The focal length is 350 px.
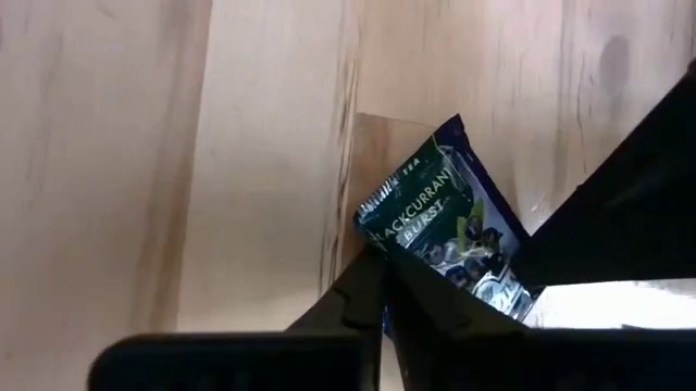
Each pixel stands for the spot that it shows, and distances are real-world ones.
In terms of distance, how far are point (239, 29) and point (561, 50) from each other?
0.11 m

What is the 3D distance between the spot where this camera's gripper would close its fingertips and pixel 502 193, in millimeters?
45

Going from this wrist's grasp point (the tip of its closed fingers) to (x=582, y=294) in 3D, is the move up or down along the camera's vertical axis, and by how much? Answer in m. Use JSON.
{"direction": "down", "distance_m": 0.019}

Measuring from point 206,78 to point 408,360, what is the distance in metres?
0.08

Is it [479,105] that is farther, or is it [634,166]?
[479,105]

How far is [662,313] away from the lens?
149 millimetres

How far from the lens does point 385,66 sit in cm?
10.3

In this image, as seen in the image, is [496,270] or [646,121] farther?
[496,270]

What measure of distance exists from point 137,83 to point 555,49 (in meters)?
0.13

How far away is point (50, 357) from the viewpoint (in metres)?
0.08

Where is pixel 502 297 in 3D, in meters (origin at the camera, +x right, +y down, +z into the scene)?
(0.048, 0.032, 0.112)

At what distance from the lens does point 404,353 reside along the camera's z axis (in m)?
0.08

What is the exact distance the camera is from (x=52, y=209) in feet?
0.25

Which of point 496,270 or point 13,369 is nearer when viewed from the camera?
point 13,369

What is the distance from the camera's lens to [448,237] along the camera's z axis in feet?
0.34

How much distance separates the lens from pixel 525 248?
113mm

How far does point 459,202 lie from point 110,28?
0.329 ft

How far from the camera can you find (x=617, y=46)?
0.448ft

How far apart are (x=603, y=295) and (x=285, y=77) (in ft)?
0.47

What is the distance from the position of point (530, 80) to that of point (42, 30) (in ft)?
0.45

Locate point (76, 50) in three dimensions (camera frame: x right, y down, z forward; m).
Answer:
(-0.062, -0.033, 0.078)

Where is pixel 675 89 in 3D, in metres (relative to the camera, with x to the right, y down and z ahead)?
(0.072, -0.024, 0.078)

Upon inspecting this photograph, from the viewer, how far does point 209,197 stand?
0.287 feet

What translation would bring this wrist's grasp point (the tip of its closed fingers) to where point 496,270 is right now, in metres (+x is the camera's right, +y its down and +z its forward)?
(0.034, 0.005, 0.002)

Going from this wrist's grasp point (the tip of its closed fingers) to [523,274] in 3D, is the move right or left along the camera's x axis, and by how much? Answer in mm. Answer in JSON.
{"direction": "right", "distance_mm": 44}
